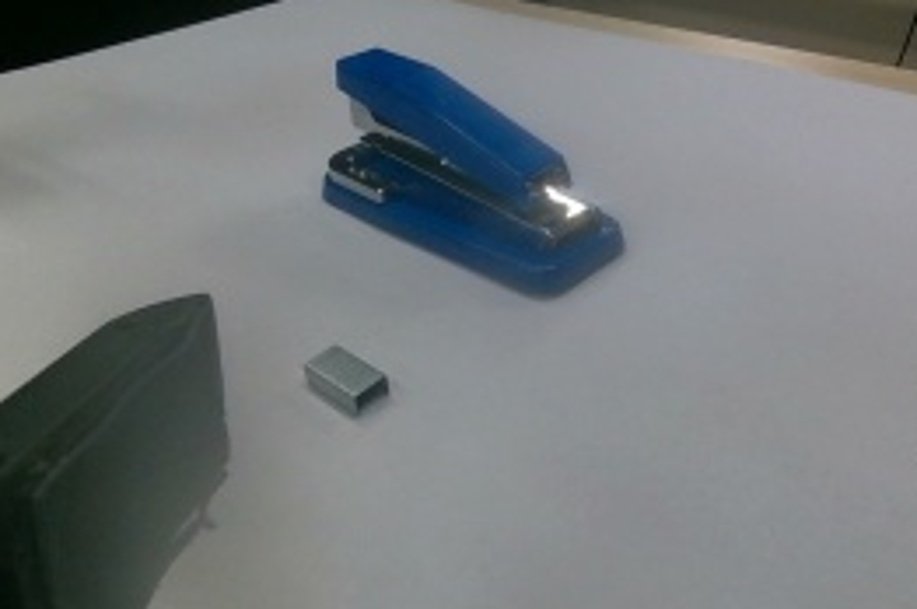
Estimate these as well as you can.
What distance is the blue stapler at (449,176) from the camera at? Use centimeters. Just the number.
29
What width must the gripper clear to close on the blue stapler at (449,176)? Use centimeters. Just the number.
6
